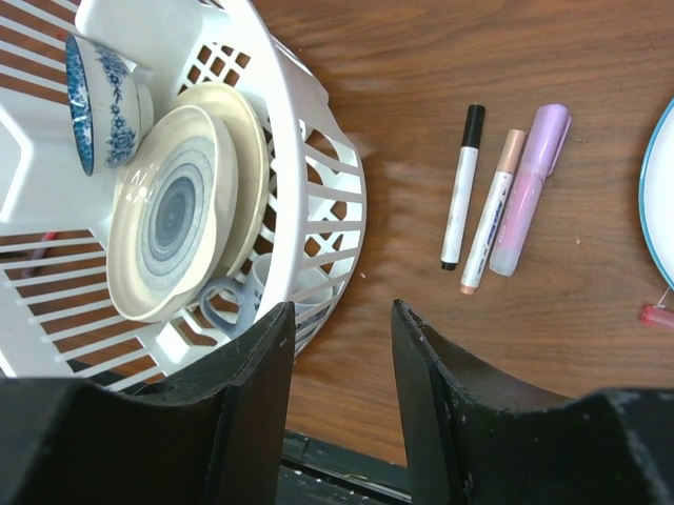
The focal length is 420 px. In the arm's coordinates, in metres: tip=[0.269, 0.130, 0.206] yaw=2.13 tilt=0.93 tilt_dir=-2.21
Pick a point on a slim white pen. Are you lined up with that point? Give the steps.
Slim white pen: at (495, 204)
Where the gripper would land if lowered vertically: (452, 274)
Error right in the picture ≈ 0.032 m
Error up in the picture ≈ 0.052 m
Picture right, in the arm's axes = (cos(yaw), sin(yaw)) = (cos(2.13), sin(2.13)) = (-0.531, 0.848)
Picture up, in the arm's axes = (-sin(yaw), cos(yaw)) = (-0.848, -0.531)
Move = error right · picture right + error up · picture up = 0.032 · (-0.531, 0.848) + 0.052 · (-0.848, -0.531) = (-0.061, 0.000) m
Goal = tip + move = (0.269, 0.130) + (-0.061, 0.000) = (0.208, 0.130) m
Distance to move = √((-0.061)² + 0.000²) = 0.061 m
Lined up (within 0.02 m)? 0.061 ≥ 0.02, so no
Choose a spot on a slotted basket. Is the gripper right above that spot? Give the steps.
Slotted basket: at (218, 41)
Where the gripper would land if lowered vertically: (452, 274)
Error right in the picture ≈ -0.220 m
Error up in the picture ≈ 0.216 m
Picture right, in the arm's axes = (cos(yaw), sin(yaw)) = (cos(2.13), sin(2.13)) = (-0.531, 0.848)
Picture up, in the arm's axes = (-sin(yaw), cos(yaw)) = (-0.848, -0.531)
Move = error right · picture right + error up · picture up = -0.220 · (-0.531, 0.848) + 0.216 · (-0.848, -0.531) = (-0.066, -0.301) m
Goal = tip + move = (0.269, 0.130) + (-0.066, -0.301) = (0.203, -0.171) m
Distance to move = √((-0.066)² + (-0.301)²) = 0.308 m
Lined up (within 0.02 m)? 0.308 ≥ 0.02, so no
